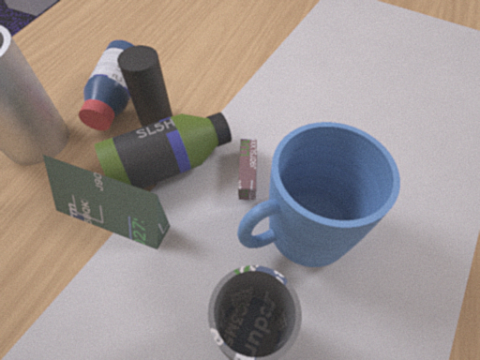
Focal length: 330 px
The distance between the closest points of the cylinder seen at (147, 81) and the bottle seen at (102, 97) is 1 cm.
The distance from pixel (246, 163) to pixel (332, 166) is 8 cm.
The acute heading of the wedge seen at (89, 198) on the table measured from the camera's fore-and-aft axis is 69 deg.
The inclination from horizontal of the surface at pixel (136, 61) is 0 deg.
